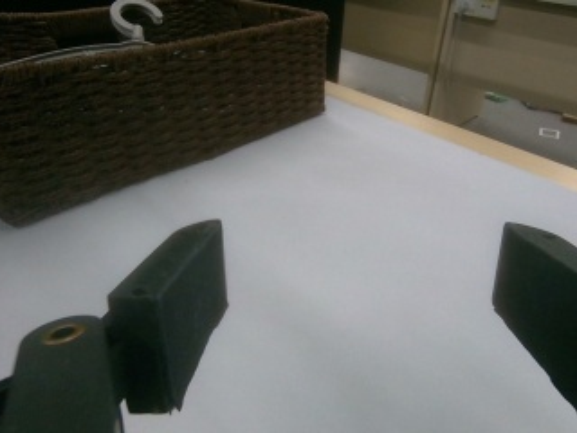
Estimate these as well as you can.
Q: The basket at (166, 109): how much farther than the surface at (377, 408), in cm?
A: 17.3 centimetres
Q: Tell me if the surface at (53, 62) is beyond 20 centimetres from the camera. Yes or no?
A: yes
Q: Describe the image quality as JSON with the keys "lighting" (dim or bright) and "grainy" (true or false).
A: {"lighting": "dim", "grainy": true}
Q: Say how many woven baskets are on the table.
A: There is one woven basket on the table.
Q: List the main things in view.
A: Woven basket, white hook, table, gripper fingers
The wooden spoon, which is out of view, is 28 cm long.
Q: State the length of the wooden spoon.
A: 28 cm
